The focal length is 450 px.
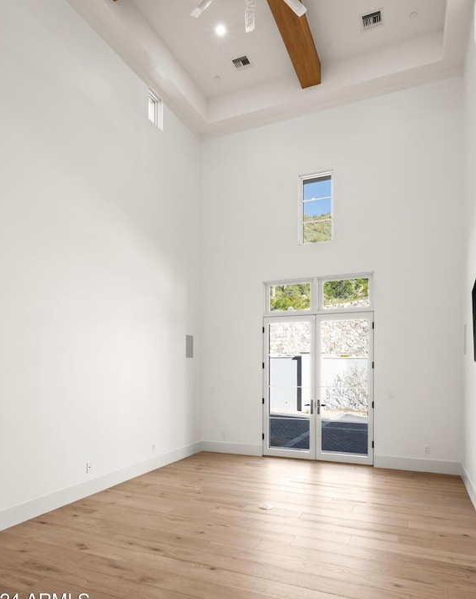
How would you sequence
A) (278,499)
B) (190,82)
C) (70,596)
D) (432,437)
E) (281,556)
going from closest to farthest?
(70,596) → (281,556) → (278,499) → (432,437) → (190,82)

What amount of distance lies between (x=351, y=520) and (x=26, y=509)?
3192 mm

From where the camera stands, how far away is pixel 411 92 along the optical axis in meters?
7.01

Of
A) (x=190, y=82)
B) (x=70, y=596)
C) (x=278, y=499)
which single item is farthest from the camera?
(x=190, y=82)

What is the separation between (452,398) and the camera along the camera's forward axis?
6.38m

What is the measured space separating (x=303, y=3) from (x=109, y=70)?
9.39ft

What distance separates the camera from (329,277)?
24.4 ft

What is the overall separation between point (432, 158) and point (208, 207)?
12.8 ft

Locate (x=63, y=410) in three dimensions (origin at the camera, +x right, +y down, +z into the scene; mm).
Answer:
(-1924, 1227, 5014)

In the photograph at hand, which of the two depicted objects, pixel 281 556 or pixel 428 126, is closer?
pixel 281 556

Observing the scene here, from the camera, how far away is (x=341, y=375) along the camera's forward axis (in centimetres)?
718

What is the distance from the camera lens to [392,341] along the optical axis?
6800 mm

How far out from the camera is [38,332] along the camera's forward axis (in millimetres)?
4726

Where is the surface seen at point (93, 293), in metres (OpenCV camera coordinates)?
(-1.78, -0.07, 5.57)

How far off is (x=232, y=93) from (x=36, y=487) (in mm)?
6825

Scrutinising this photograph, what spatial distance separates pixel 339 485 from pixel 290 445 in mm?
1763

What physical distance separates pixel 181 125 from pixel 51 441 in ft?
18.6

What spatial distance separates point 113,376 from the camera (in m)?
5.86

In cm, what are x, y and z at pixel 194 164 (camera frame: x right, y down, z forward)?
(-80, -252, 838)

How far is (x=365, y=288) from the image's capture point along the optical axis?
7.18m

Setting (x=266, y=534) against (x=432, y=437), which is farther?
(x=432, y=437)

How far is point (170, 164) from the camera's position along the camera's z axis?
7.54m

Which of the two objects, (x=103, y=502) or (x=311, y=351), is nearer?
(x=103, y=502)
